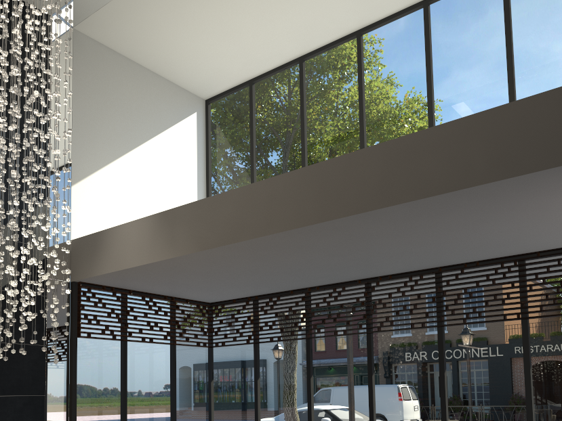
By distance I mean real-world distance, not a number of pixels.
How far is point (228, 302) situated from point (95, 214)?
219 cm

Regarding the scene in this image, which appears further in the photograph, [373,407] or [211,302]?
[211,302]

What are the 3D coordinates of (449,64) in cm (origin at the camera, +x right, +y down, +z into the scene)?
(187, -157, 712)

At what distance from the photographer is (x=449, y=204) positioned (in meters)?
4.43

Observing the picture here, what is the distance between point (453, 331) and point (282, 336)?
7.37ft

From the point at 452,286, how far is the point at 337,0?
3.55m

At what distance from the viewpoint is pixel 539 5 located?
6.67 meters

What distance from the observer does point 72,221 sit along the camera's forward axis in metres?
6.98

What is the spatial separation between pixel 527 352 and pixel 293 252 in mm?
2532

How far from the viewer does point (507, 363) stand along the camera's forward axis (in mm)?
5831

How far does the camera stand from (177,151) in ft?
28.6

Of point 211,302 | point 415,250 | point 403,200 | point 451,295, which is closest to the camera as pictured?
point 403,200

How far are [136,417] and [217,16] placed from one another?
16.3 feet

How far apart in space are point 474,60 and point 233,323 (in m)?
4.35

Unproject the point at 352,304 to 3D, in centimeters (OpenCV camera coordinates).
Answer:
(87, 112, 705)

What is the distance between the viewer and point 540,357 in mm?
5664

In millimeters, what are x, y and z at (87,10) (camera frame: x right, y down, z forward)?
(-2264, -2269, 7432)

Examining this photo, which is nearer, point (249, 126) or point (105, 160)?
point (105, 160)

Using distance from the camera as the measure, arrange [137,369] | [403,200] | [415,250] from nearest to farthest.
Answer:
[403,200]
[415,250]
[137,369]

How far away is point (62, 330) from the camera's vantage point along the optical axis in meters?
6.49

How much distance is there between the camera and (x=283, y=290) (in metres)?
7.56

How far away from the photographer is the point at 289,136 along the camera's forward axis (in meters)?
8.31

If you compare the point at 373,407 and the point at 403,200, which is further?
the point at 373,407
